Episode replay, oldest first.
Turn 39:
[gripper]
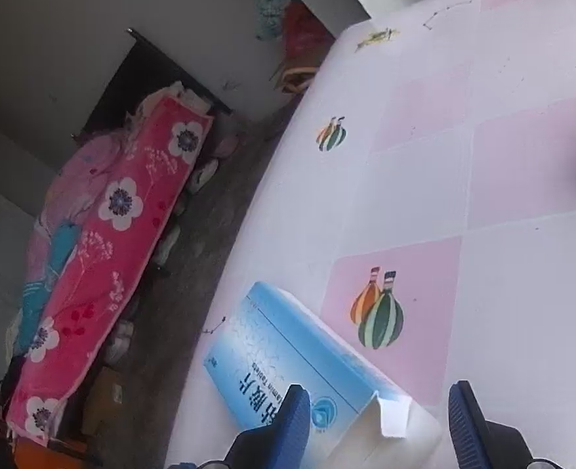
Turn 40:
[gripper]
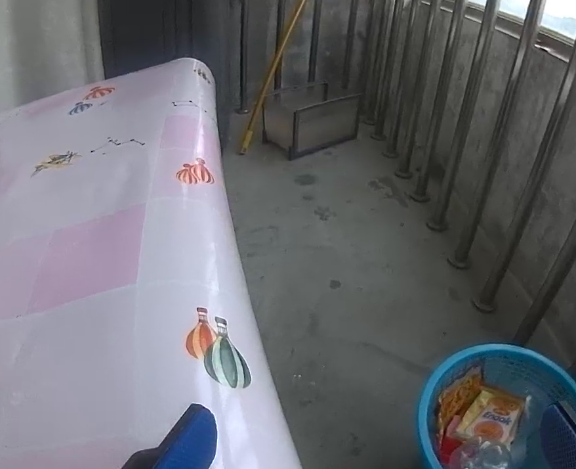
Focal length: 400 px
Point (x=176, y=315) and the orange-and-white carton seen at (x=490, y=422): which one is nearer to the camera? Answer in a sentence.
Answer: Of the orange-and-white carton seen at (x=490, y=422) and point (x=176, y=315), the one nearer the lens is point (x=176, y=315).
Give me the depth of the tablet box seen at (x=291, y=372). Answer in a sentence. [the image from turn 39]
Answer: The distance between the camera and the tablet box seen at (x=291, y=372) comes out to 16.8cm.
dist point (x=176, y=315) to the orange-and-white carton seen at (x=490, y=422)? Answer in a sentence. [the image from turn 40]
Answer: The vector from point (x=176, y=315) to the orange-and-white carton seen at (x=490, y=422) has a length of 46.0cm.
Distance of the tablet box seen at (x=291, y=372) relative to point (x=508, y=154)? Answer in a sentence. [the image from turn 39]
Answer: Between point (x=508, y=154) and the tablet box seen at (x=291, y=372), the distance is 15.2cm.
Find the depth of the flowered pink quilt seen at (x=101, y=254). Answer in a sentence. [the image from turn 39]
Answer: The distance between the lens and the flowered pink quilt seen at (x=101, y=254) is 163.3cm.
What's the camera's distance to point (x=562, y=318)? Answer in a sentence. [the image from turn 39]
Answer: The distance from the camera to point (x=562, y=318) is 12.2cm.
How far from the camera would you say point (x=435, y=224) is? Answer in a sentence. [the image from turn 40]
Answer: The depth at point (x=435, y=224) is 101.7cm.
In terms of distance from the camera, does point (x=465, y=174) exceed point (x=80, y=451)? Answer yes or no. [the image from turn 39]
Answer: no
